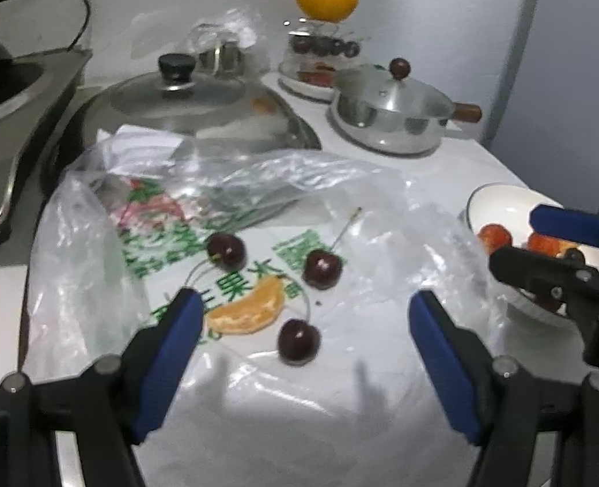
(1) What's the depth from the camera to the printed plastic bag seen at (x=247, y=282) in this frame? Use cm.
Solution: 25.3 centimetres
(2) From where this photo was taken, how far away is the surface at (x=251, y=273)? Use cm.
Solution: 26.0 centimetres
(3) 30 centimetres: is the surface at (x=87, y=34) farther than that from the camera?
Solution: yes
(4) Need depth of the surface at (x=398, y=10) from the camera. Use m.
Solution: 0.580 metres
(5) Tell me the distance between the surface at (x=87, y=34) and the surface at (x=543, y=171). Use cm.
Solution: 85.0 centimetres
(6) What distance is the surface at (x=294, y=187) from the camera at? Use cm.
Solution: 26.3 centimetres
